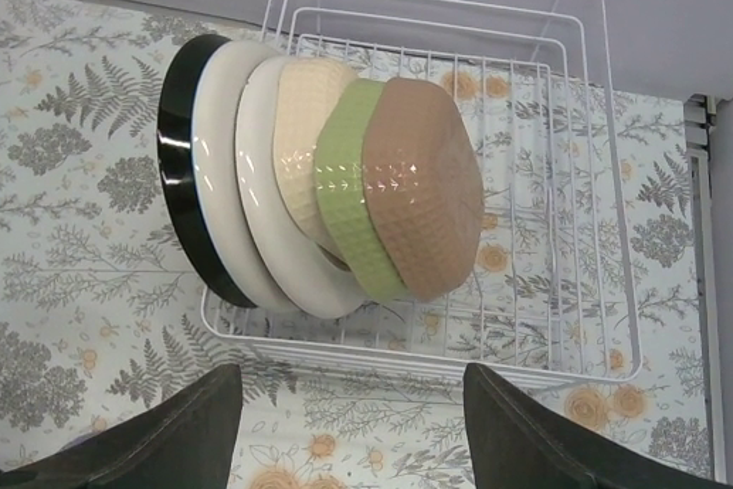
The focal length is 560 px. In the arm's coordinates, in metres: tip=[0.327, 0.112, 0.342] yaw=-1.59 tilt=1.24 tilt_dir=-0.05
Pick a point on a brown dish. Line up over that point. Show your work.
Brown dish: at (420, 177)
Where the gripper would land: (329, 471)
Error right in the image ≈ 0.048 m
Error up in the image ≈ 0.156 m
Image right, in the arm's axes = (cos(yaw), sin(yaw)) = (cos(-1.59), sin(-1.59)) = (-0.019, -1.000)
Image up, in the arm's axes = (-sin(yaw), cos(yaw)) = (1.000, -0.019)
Move = error right × image right + error up × image up = 0.048 × (-0.019, -1.000) + 0.156 × (1.000, -0.019) = (0.155, -0.051) m
New position = tip + move = (0.327, 0.112) + (0.155, -0.051) = (0.482, 0.061) m
Distance to move = √(0.155² + (-0.051)²) = 0.163 m
Already lined up (within 0.02 m)? 0.163 ≥ 0.02, so no
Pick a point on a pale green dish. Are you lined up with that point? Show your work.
Pale green dish: at (338, 150)
Where the gripper would land: (329, 471)
Error right in the image ≈ -0.001 m
Error up in the image ≈ 0.175 m
Image right, in the arm's axes = (cos(yaw), sin(yaw)) = (cos(-1.59), sin(-1.59)) = (-0.019, -1.000)
Image up, in the arm's axes = (-sin(yaw), cos(yaw)) = (1.000, -0.019)
Move = error right × image right + error up × image up = -0.001 × (-0.019, -1.000) + 0.175 × (1.000, -0.019) = (0.175, -0.002) m
New position = tip + move = (0.327, 0.112) + (0.175, -0.002) = (0.502, 0.110) m
Distance to move = √(0.175² + (-0.002)²) = 0.175 m
Lined up (within 0.02 m)? 0.175 ≥ 0.02, so no
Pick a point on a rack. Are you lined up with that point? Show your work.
Rack: at (543, 309)
Where the gripper would land: (329, 471)
Error right in the image ≈ 0.196 m
Error up in the image ≈ 0.145 m
Image right, in the arm's axes = (cos(yaw), sin(yaw)) = (cos(-1.59), sin(-1.59)) = (-0.019, -1.000)
Image up, in the arm's axes = (-sin(yaw), cos(yaw)) = (1.000, -0.019)
Move = error right × image right + error up × image up = 0.196 × (-0.019, -1.000) + 0.145 × (1.000, -0.019) = (0.141, -0.199) m
New position = tip + move = (0.327, 0.112) + (0.141, -0.199) = (0.468, -0.087) m
Distance to move = √(0.141² + (-0.199)²) = 0.244 m
Lined up (within 0.02 m)? 0.244 ≥ 0.02, so no
